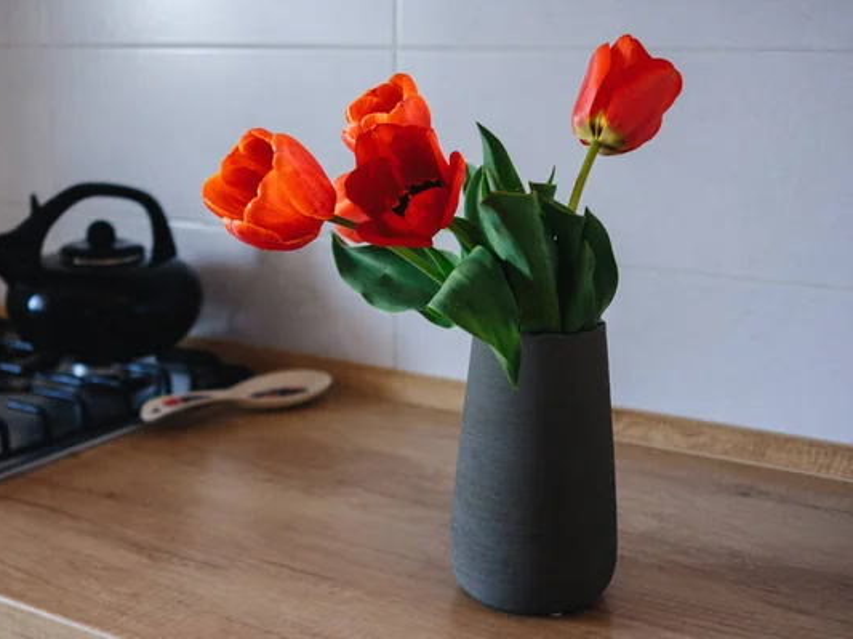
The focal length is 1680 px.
[INFO] larger camera distance the gray ceramic vase at pixel 536,478 or the kettle lid at pixel 101,249: the kettle lid
[INFO] the gray ceramic vase at pixel 536,478–the kettle handle at pixel 88,191 distance: 2 feet
[INFO] larger by longest dimension, the kettle lid at pixel 101,249 vs the gray ceramic vase at pixel 536,478: the gray ceramic vase
[INFO] front-most of the tulip bouquet at pixel 424,196, the black kettle at pixel 95,284: the tulip bouquet
[INFO] width of the tulip bouquet at pixel 424,196 in scene: 1 foot
